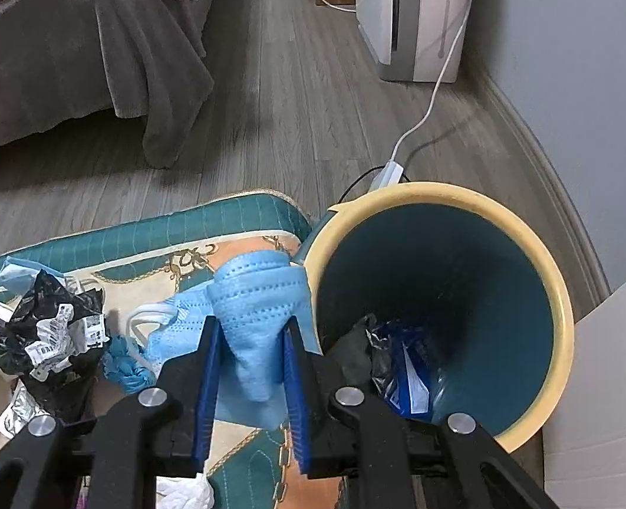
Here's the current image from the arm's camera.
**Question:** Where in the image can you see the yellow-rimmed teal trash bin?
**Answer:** column 544, row 280

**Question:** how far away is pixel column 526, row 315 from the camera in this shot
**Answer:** About 32.7cm.

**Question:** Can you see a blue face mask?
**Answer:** Yes.

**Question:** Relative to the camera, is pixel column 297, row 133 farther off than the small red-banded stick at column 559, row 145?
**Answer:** Can't see any small red-banded stick.

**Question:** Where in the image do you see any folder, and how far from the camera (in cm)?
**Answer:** Not visible.

